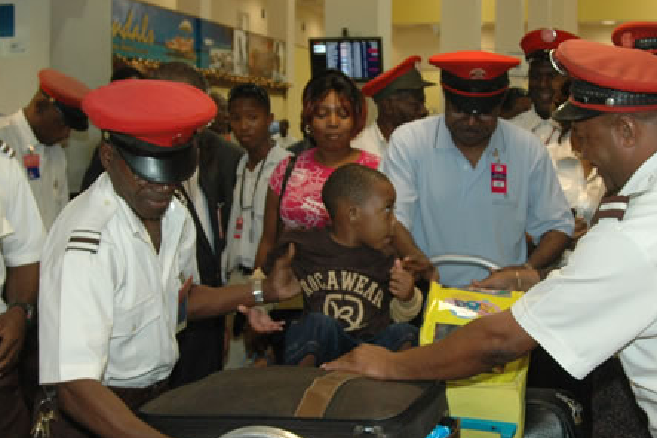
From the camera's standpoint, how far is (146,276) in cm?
224

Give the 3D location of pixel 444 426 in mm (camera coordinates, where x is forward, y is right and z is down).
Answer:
(1832, 258, 462)

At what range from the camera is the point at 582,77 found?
6.76 ft

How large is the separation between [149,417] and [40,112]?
3.18m

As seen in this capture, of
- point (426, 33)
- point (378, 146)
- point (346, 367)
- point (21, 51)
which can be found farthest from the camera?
point (426, 33)

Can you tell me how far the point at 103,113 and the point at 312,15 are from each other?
66.7 ft

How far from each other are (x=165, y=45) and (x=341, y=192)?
10066mm

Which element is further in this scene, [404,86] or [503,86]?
[404,86]

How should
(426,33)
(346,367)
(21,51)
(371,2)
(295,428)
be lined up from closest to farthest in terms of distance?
(295,428), (346,367), (21,51), (371,2), (426,33)

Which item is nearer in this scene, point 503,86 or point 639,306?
point 639,306

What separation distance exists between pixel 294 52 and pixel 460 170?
1425cm

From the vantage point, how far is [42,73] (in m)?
4.67

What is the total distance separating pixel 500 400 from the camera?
201cm

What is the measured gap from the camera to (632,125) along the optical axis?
2.05 meters

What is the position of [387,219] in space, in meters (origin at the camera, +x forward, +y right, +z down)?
(2.91, 0.21, 0.00)

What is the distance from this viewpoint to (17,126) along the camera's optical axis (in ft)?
15.2

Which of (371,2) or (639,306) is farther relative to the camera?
(371,2)

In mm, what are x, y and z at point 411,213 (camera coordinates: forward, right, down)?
(3492, 351, -25)

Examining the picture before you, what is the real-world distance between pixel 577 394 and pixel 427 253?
968 mm

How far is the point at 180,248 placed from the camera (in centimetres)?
248

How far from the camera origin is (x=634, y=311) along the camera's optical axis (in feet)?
6.02

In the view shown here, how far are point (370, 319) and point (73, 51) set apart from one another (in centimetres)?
474

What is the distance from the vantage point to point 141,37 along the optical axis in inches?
465
